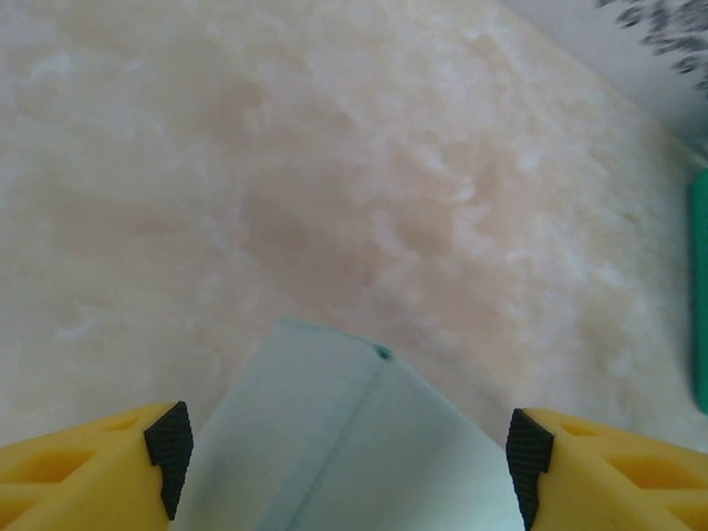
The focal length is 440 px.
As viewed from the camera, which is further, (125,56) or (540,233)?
(540,233)

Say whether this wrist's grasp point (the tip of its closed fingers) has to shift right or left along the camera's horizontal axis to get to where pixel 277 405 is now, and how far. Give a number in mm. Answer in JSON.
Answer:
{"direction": "left", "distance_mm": 28}

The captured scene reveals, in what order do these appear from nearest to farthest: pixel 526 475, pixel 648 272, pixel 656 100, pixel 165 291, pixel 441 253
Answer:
pixel 526 475
pixel 165 291
pixel 441 253
pixel 648 272
pixel 656 100

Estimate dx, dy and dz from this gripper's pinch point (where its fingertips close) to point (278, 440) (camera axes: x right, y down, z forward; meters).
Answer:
(-0.027, 0.031, 0.071)

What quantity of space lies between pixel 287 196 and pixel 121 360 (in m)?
0.096

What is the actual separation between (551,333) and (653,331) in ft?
0.309

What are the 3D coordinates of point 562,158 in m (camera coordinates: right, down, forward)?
(0.145, -0.074, 0.290)

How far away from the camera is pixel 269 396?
170 mm

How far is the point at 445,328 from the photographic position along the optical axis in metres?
0.217

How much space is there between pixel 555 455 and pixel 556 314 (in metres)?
0.197

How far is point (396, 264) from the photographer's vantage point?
0.214m

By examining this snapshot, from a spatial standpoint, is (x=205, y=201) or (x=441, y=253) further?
(x=441, y=253)

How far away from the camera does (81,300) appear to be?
6.10 inches

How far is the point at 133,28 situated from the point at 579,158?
0.277 m

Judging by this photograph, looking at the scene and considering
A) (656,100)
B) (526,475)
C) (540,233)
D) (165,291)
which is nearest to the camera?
(526,475)

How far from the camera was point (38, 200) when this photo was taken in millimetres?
157

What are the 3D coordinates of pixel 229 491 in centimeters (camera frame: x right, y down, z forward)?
(-4.2, 7.9, 15.4)

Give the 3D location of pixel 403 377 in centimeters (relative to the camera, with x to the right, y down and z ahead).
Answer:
(2.5, 4.9, 19.5)

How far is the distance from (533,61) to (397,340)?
232 mm

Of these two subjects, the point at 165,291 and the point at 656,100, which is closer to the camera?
the point at 165,291

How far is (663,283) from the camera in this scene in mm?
302

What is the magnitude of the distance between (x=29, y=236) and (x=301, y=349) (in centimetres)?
10.8

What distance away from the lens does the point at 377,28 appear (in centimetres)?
25.0

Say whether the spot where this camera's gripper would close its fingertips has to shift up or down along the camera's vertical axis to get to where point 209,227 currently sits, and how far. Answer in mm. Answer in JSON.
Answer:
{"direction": "up", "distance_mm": 52}

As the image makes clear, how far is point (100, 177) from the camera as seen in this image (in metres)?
0.168

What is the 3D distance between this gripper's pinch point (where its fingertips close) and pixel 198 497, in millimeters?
91

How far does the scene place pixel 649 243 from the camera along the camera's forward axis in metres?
0.307
